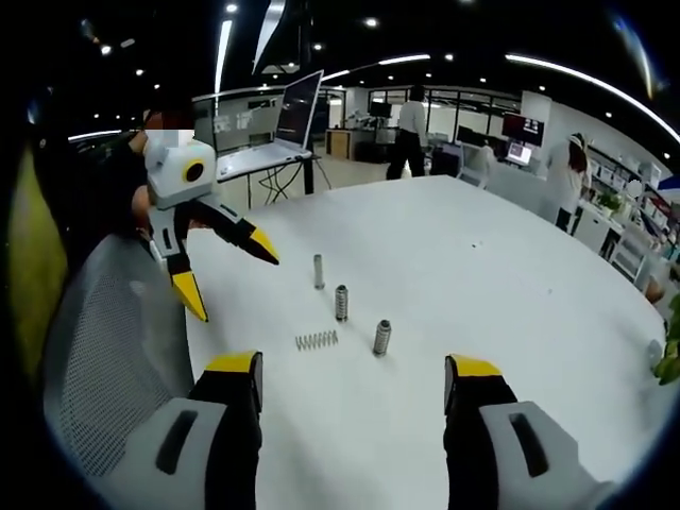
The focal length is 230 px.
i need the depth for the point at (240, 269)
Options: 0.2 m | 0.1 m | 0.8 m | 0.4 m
0.4 m
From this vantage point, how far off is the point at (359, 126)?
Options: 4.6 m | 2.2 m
4.6 m
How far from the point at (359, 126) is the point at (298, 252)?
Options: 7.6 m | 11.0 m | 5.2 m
5.2 m
